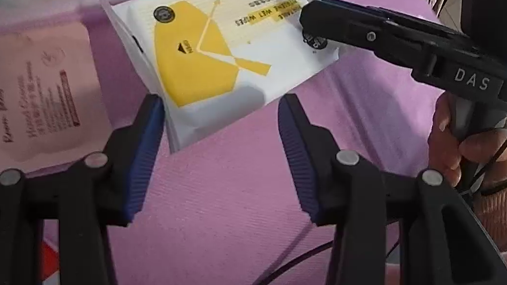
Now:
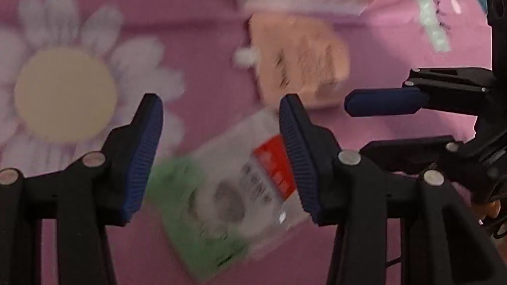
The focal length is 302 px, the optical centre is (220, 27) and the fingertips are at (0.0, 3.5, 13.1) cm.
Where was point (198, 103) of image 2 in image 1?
out of view
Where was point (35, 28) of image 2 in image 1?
out of view
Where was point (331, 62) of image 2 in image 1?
[69, 94]
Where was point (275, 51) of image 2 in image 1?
out of view
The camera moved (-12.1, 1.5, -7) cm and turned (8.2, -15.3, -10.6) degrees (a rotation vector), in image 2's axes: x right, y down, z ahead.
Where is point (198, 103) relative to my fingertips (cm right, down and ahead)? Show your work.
Match in image 1: out of view, so can't triangulate
Estimated depth ≈ 17.7 cm
Right of the camera = (x - centre x) · depth / focal length = (198 - 220) · 17.7 / 302 = -1.3 cm
Down from the camera = (y - centre y) · depth / focal length = (103 - 27) · 17.7 / 302 = 4.5 cm
Offset = (right, down, depth) - fingertips = (-1.3, 4.5, 17.7) - (0.0, 3.5, 13.1) = (-1.3, 1.0, 4.6) cm
Would the fingertips close on that exact spot? no
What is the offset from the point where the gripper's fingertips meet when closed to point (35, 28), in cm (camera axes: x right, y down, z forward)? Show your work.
Match in image 1: out of view, so can't triangulate
Estimated depth ≈ 16.5 cm
Right of the camera ≈ -11.7 cm
Down from the camera ≈ 0.1 cm
Offset = (right, down, depth) - fingertips = (-11.7, 0.1, 16.5) - (0.0, 3.5, 13.1) = (-11.7, -3.4, 3.4) cm
Would the fingertips close on that exact spot? no
